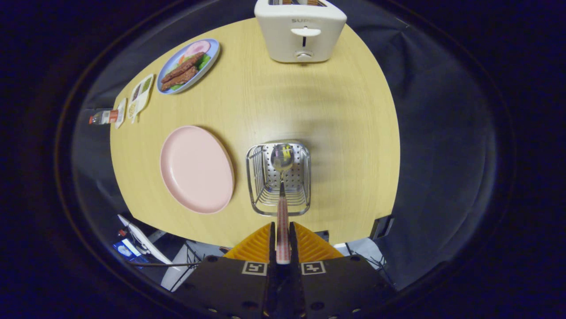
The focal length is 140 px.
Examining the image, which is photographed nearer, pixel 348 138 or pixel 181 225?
pixel 348 138

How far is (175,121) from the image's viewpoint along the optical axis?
0.816 ft

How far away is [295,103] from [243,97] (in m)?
0.103

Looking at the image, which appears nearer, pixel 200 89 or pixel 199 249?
pixel 200 89

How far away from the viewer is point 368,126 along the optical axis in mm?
243

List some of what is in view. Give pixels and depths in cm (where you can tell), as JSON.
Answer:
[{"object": "wire holder", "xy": [256, 186]}, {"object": "pink plate", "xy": [194, 171], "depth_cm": 26.5}, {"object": "spoon", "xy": [281, 177]}, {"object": "toaster", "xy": [300, 31]}, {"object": "food plate", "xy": [188, 66]}]

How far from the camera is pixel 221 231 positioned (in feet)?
1.002

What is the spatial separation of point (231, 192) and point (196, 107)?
226 millimetres

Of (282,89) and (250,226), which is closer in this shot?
(282,89)

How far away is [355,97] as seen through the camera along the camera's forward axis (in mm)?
234

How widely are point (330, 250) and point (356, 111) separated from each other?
10.53 inches

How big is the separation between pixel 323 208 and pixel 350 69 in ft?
1.148

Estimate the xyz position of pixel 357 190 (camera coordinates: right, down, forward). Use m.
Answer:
(0.147, 0.066, 0.265)

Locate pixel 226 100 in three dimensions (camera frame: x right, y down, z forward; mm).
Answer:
(-123, -144, 243)

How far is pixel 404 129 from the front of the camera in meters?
0.272

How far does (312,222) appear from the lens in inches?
11.06

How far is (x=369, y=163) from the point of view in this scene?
0.255 metres

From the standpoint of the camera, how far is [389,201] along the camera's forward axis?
0.880 ft
